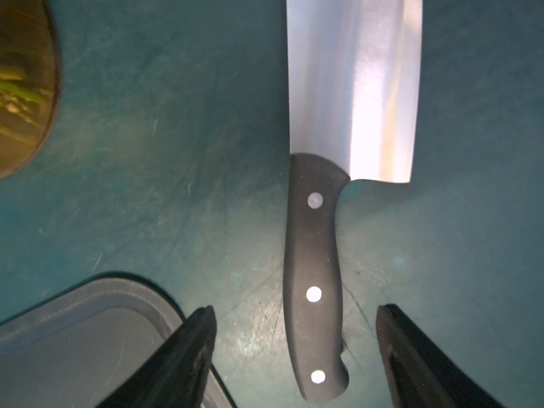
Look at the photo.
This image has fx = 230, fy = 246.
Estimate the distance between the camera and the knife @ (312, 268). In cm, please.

11.8

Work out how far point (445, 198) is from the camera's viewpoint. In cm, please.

12.0

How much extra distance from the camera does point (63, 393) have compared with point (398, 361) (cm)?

10.3

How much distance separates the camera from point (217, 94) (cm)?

12.6

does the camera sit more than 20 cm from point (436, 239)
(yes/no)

No

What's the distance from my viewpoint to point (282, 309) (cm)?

14.8

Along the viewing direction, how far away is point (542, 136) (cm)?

10.8

